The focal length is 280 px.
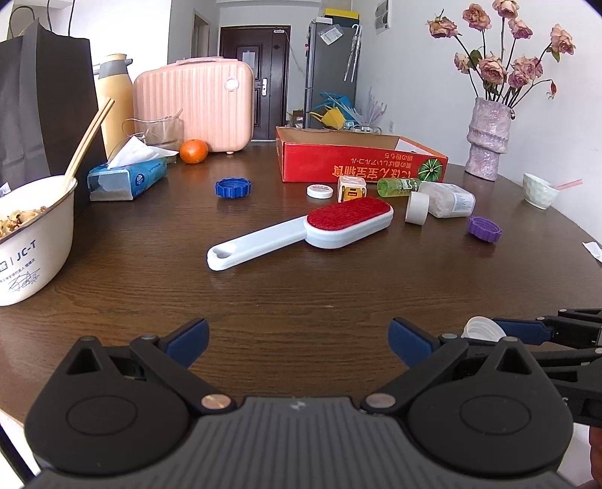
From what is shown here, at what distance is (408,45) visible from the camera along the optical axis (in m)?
1.45

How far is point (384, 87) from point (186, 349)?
8.015ft

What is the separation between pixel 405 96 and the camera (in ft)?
5.36

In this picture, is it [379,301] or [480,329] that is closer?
[480,329]

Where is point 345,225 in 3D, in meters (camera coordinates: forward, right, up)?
(0.291, 0.048, 0.027)

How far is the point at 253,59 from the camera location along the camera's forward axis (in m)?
3.87

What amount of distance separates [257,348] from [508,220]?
1.654ft

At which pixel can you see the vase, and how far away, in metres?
(487, 139), 0.628 metres

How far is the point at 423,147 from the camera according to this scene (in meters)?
0.57

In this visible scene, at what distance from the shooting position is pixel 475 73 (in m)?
0.89

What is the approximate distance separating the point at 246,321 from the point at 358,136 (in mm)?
602

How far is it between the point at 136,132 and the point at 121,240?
15.42 inches

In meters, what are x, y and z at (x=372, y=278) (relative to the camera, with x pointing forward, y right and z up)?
(0.261, 0.069, -0.026)

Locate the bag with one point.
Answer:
[45, 109]

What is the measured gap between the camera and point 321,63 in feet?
8.59

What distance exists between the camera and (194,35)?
2757 mm

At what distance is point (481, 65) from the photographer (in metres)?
0.45

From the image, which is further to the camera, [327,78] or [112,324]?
[327,78]

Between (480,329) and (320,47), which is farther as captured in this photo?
(320,47)
